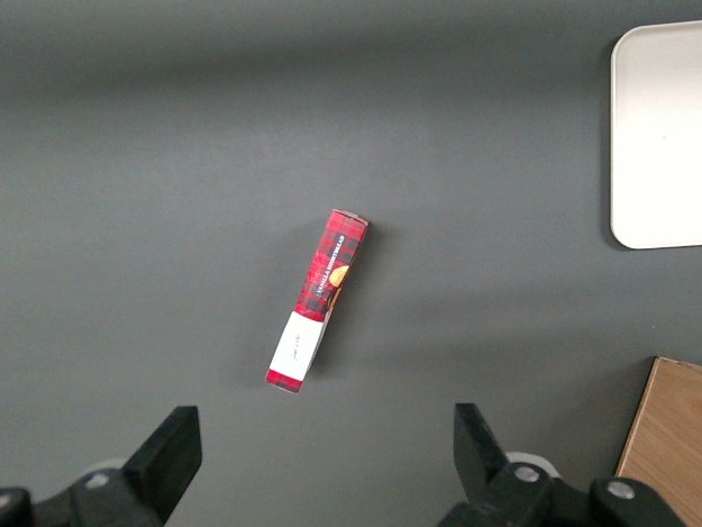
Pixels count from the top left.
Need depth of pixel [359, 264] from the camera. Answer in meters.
0.564 meters
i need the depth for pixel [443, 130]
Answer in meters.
0.528 meters
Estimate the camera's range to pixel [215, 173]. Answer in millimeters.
547 millimeters
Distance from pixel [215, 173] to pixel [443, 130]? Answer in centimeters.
28.6 centimeters
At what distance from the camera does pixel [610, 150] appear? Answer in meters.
0.523 meters
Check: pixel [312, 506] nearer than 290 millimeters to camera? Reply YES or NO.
NO
